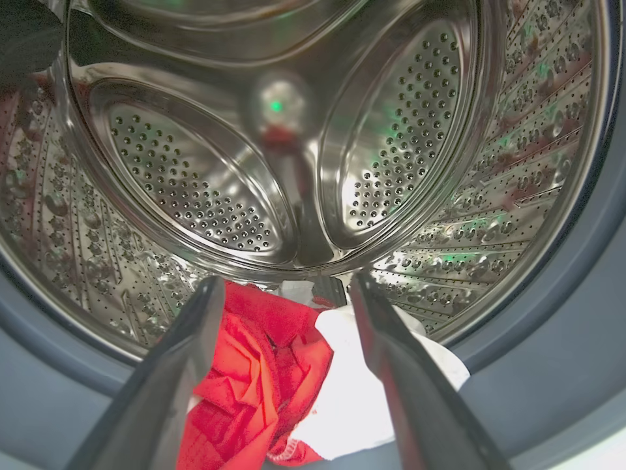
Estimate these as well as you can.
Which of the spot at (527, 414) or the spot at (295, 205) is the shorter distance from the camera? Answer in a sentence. The closer one is the spot at (527, 414).
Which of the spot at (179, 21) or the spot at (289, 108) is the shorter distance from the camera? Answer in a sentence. The closer one is the spot at (179, 21).
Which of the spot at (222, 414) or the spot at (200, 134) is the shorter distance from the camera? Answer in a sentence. The closer one is the spot at (222, 414).
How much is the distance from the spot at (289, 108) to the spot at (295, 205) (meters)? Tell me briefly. About 0.12 m.
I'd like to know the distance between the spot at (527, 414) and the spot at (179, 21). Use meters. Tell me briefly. 0.41 m or so.
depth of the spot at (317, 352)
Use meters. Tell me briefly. Roughly 0.19 m from the viewpoint.
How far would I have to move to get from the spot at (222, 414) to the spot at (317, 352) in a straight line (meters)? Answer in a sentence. I'd say 0.06 m.
